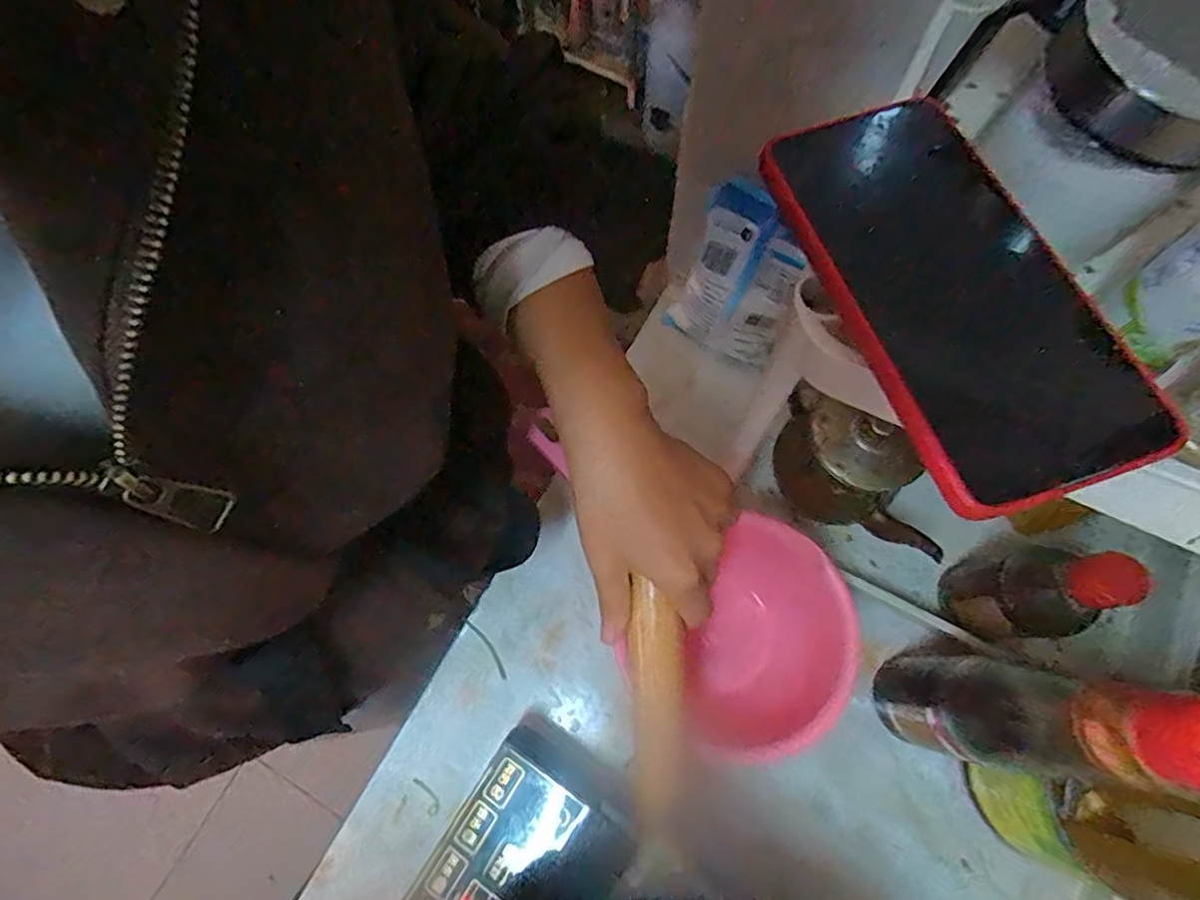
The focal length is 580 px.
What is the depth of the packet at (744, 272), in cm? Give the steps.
Endpoints: (768, 194), (703, 348)
Real size ≈ 13.7 cm
Apparent size = √((768 - 703)² + (348 - 194)²) = 167 px
Distance = focal length · real size / apparent size = 580 · 13.7 / 167 = 47.6 cm
